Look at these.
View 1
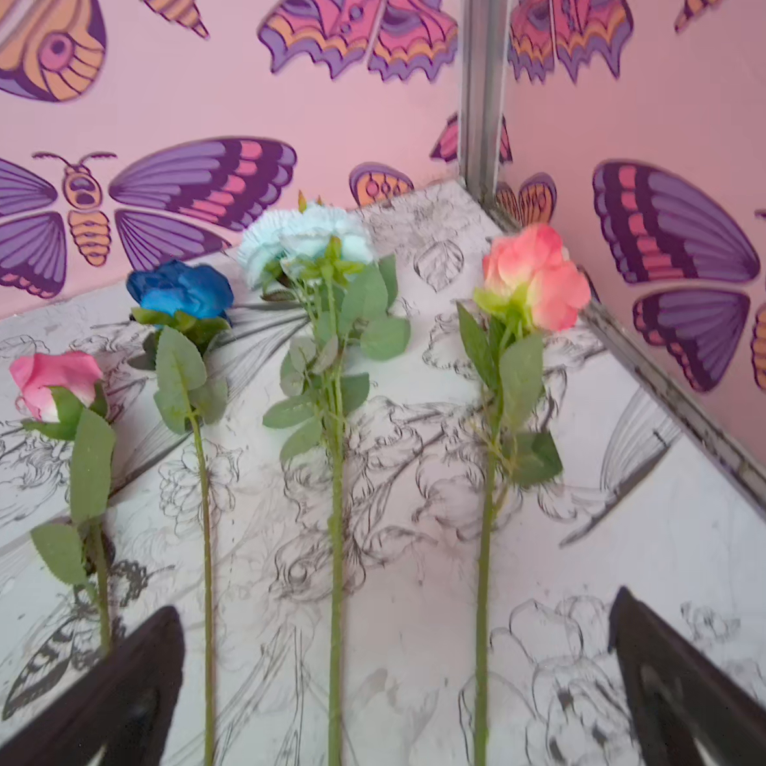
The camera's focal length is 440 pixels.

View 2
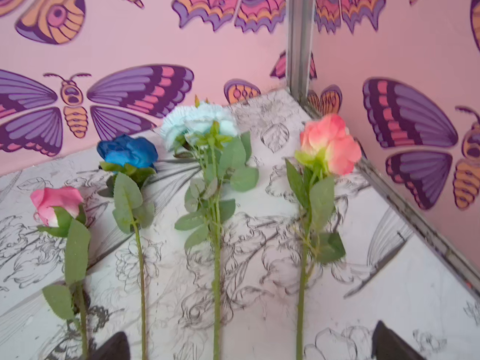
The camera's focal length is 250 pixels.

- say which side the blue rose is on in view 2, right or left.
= left
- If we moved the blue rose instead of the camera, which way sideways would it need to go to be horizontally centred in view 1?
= right
